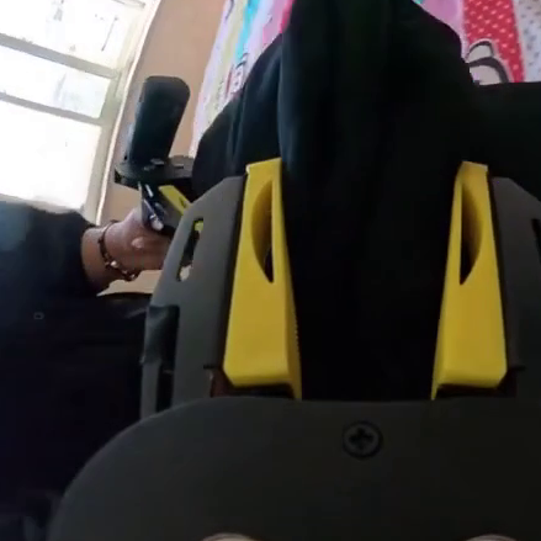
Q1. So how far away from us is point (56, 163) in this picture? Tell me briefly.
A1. The camera sees point (56, 163) at a depth of 164.2 cm.

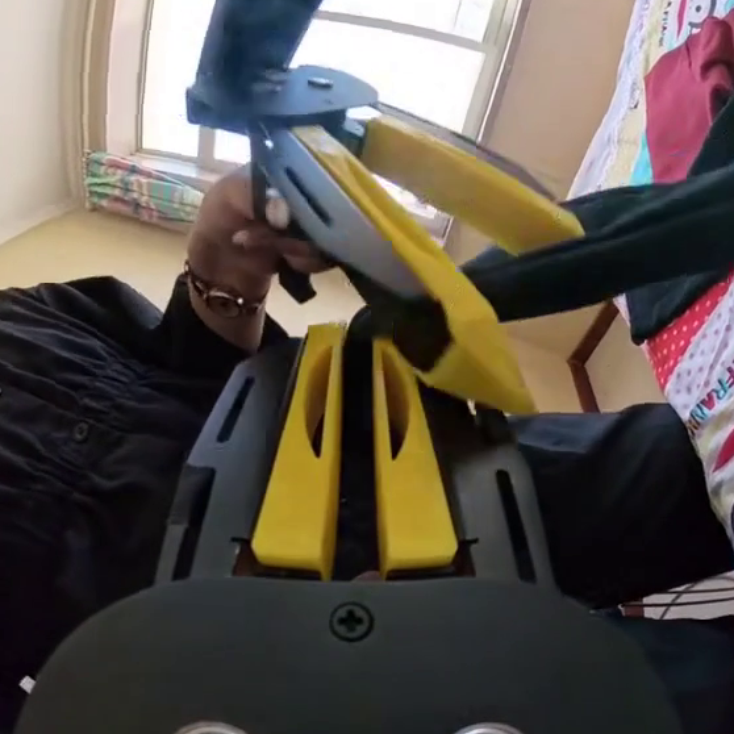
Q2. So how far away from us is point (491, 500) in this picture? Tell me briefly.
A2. The camera sees point (491, 500) at a depth of 7.0 cm.

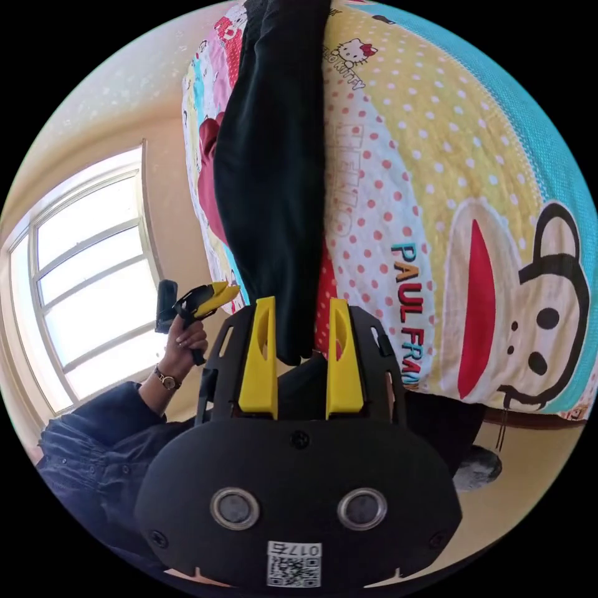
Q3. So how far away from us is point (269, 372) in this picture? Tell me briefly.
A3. The camera sees point (269, 372) at a depth of 7.2 cm.

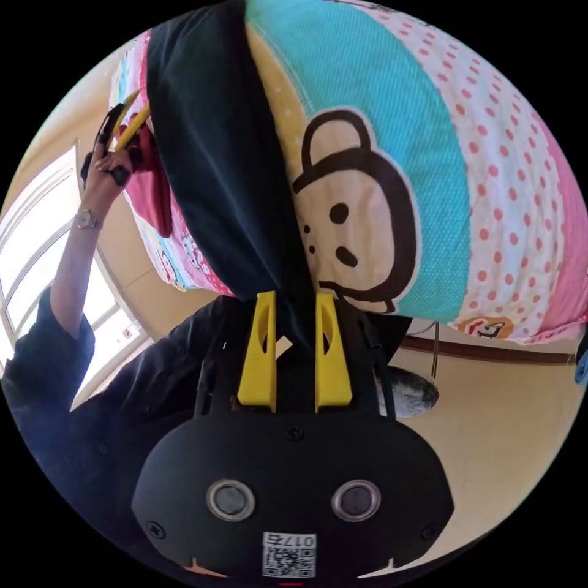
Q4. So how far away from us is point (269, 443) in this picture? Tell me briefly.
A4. The camera sees point (269, 443) at a depth of 4.1 cm.

